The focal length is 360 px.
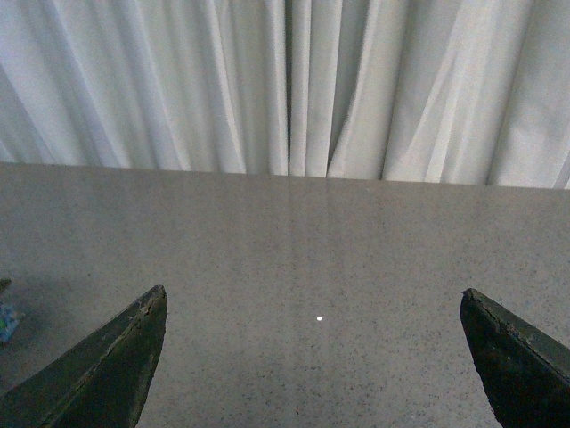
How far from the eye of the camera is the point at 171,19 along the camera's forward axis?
1.956 feet

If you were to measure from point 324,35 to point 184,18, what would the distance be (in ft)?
0.796

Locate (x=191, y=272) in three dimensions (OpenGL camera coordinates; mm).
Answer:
(-122, -71, -464)

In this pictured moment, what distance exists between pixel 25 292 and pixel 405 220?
20.97 inches

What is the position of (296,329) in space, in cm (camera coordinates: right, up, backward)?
(1.2, -11.9, -37.8)

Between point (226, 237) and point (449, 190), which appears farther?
point (449, 190)

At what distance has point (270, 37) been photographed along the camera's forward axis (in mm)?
552

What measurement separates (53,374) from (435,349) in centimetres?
36.0

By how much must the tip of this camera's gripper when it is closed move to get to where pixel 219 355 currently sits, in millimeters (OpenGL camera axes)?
(-74, -115, -253)

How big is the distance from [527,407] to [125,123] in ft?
2.596

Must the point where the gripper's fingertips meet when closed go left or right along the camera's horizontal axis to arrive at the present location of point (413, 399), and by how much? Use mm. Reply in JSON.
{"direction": "right", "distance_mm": 105}

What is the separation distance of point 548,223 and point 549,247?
0.067m

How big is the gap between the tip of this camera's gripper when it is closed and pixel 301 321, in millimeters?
302

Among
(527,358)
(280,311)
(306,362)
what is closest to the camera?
(527,358)

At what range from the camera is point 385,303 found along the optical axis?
407 millimetres

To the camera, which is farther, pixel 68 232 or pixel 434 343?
pixel 68 232

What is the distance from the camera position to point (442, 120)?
567mm

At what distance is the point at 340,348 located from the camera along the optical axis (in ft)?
1.171

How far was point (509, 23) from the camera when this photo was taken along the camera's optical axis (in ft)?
1.651

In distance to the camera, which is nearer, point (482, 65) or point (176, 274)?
point (176, 274)

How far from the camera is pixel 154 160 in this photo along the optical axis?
75.8 cm

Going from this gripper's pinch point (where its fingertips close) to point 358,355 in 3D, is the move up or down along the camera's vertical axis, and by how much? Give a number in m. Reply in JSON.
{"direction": "down", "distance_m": 0.113}

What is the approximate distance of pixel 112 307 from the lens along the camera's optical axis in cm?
41.3

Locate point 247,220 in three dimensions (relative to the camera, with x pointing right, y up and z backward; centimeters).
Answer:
(-6.1, -0.4, -56.7)

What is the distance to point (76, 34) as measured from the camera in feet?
2.015

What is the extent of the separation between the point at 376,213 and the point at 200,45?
0.410 metres

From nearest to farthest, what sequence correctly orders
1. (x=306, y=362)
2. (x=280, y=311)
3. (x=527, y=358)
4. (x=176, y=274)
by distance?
(x=527, y=358) → (x=306, y=362) → (x=280, y=311) → (x=176, y=274)
